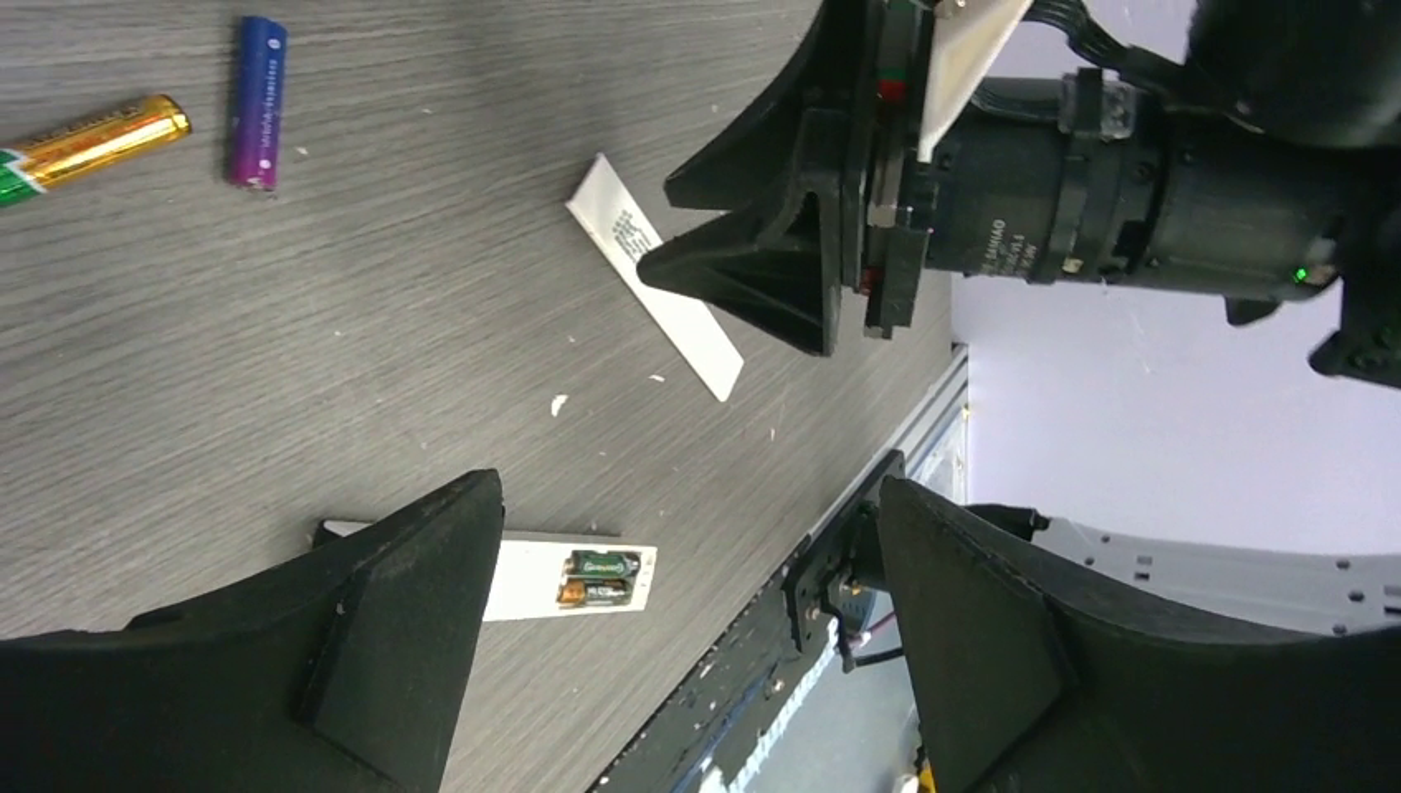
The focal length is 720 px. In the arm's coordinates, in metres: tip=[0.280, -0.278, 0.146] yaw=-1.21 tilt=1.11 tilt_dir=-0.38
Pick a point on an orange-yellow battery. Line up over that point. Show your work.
Orange-yellow battery: at (99, 141)
Going straight down, the gripper lands at: (350, 419)
Offset right in the image ≈ -0.060 m
Offset up in the image ≈ 0.074 m
Image right, in the arm's axes = (cos(yaw), sin(yaw)) = (cos(-1.21), sin(-1.21)) = (0.353, -0.936)
Image up, in the arm's axes = (-sin(yaw), cos(yaw)) = (0.936, 0.353)
Move = offset right × image right + offset up × image up = -0.060 × (0.353, -0.936) + 0.074 × (0.936, 0.353) = (0.048, 0.082) m
Goal = tip + move = (0.280, -0.278) + (0.048, 0.082) = (0.328, -0.196) m
Length of the move = √(0.048² + 0.082²) = 0.095 m
Lined up already (within 0.02 m)? 0.095 ≥ 0.02, so no
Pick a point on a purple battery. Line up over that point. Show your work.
Purple battery: at (265, 33)
Going straight down, the gripper lands at: (350, 419)
Offset right in the image ≈ -0.023 m
Offset up in the image ≈ 0.107 m
Image right, in the arm's axes = (cos(yaw), sin(yaw)) = (cos(-1.21), sin(-1.21)) = (0.353, -0.936)
Image up, in the arm's axes = (-sin(yaw), cos(yaw)) = (0.936, 0.353)
Move = offset right × image right + offset up × image up = -0.023 × (0.353, -0.936) + 0.107 × (0.936, 0.353) = (0.092, 0.059) m
Goal = tip + move = (0.280, -0.278) + (0.092, 0.059) = (0.372, -0.219) m
Length of the move = √(0.092² + 0.059²) = 0.109 m
Lined up already (within 0.02 m)? 0.109 ≥ 0.02, so no
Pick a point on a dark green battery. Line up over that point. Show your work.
Dark green battery: at (590, 562)
Going straight down, the gripper lands at: (350, 419)
Offset right in the image ≈ 0.087 m
Offset up in the image ≈ -0.070 m
Image right, in the arm's axes = (cos(yaw), sin(yaw)) = (cos(-1.21), sin(-1.21)) = (0.353, -0.936)
Image up, in the arm's axes = (-sin(yaw), cos(yaw)) = (0.936, 0.353)
Move = offset right × image right + offset up × image up = 0.087 × (0.353, -0.936) + (-0.070) × (0.936, 0.353) = (-0.035, -0.106) m
Goal = tip + move = (0.280, -0.278) + (-0.035, -0.106) = (0.245, -0.384) m
Length of the move = √((-0.035)² + (-0.106)²) = 0.112 m
Lined up already (within 0.02 m)? 0.112 ≥ 0.02, so no
